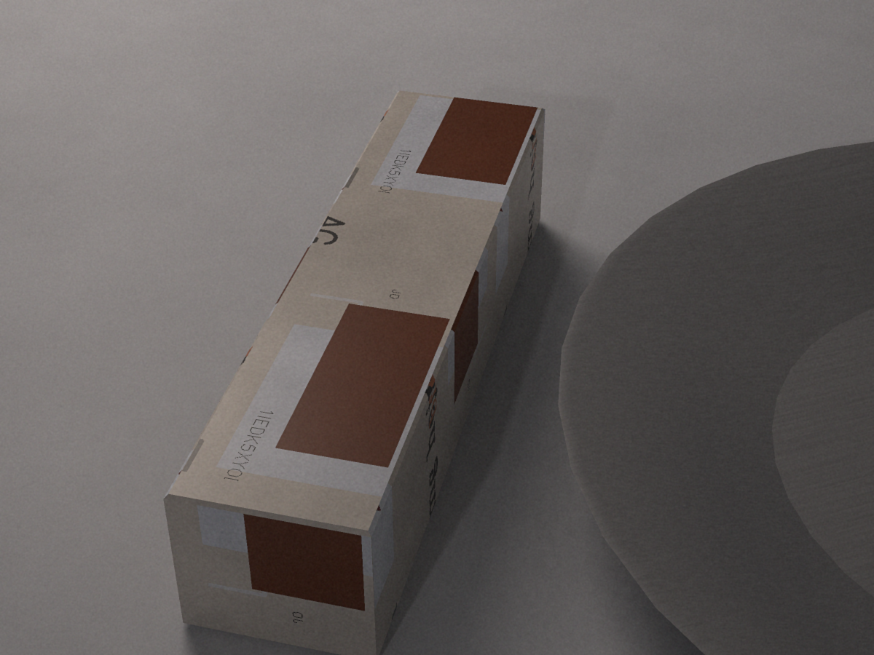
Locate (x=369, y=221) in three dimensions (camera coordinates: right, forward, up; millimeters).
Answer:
(-16, 363, 26)

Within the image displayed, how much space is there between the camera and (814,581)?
12.21 inches

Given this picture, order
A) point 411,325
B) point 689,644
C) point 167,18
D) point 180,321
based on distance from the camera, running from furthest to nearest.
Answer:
point 167,18 > point 180,321 > point 411,325 > point 689,644

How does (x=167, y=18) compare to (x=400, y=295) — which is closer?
(x=400, y=295)

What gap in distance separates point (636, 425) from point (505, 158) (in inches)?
3.42

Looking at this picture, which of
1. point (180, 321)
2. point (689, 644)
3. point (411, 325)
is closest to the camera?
point (689, 644)

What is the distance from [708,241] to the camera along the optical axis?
1.287 ft

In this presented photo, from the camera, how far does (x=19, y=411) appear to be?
36.5 centimetres

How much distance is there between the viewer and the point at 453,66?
1.657 feet

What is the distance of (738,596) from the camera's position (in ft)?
0.97

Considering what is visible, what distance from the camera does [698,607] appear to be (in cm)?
28.9

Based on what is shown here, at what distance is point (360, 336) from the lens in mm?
327

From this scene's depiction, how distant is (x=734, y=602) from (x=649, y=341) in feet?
0.28

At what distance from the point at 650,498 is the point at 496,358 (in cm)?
7.6

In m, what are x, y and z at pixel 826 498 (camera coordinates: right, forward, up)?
(0.087, 0.334, -0.038)

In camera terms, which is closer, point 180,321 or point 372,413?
point 372,413

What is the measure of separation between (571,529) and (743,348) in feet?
0.23

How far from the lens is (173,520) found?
0.957 ft

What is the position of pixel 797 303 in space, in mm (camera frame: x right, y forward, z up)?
(93, 386, 6)

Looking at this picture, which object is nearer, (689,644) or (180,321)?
(689,644)

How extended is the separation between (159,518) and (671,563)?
115 mm

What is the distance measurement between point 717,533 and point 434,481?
6.3 centimetres

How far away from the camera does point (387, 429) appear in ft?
0.99
